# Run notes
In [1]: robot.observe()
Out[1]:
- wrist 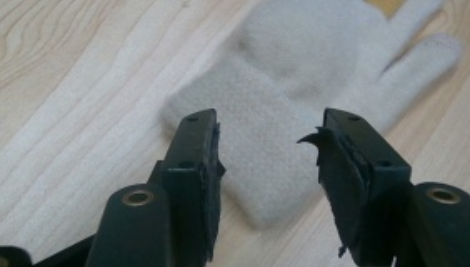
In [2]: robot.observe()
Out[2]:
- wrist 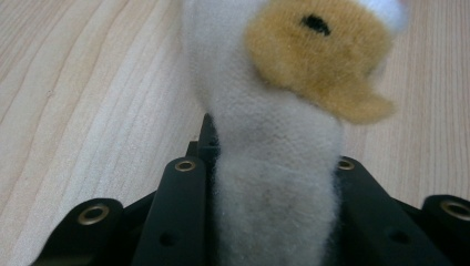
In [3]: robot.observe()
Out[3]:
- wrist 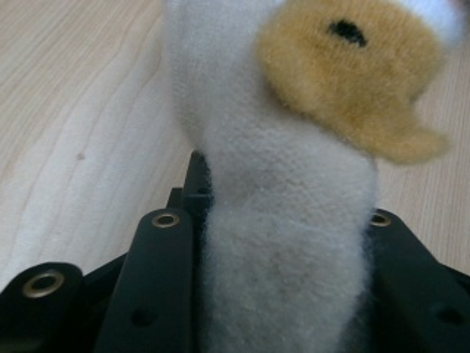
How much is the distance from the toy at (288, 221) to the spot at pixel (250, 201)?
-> 0.9 cm
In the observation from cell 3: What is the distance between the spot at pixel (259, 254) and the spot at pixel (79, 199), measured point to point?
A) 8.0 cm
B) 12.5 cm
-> B)
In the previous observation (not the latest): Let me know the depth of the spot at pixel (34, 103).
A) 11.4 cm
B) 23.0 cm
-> A)
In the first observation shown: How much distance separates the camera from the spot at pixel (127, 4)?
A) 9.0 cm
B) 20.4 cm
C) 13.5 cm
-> B)
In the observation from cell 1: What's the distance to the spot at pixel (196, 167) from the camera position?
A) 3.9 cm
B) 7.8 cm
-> B)
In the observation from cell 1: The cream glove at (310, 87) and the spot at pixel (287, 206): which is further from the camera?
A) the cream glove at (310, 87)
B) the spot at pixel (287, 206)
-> A)
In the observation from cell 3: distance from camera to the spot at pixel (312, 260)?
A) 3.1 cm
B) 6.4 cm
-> B)
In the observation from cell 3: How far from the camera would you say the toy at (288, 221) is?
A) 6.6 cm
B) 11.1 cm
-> A)
